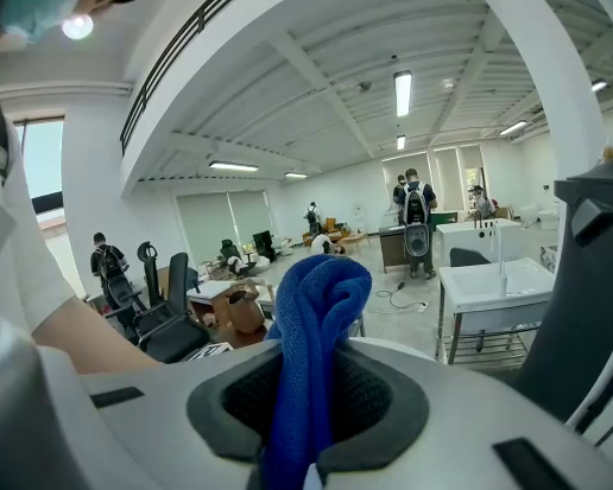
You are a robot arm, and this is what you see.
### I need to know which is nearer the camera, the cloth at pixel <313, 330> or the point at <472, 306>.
The cloth at pixel <313, 330>.

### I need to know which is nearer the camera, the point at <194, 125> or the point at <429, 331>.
The point at <429, 331>.

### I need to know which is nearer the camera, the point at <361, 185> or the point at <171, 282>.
The point at <171, 282>.

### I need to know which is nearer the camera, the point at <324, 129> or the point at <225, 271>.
The point at <324, 129>.

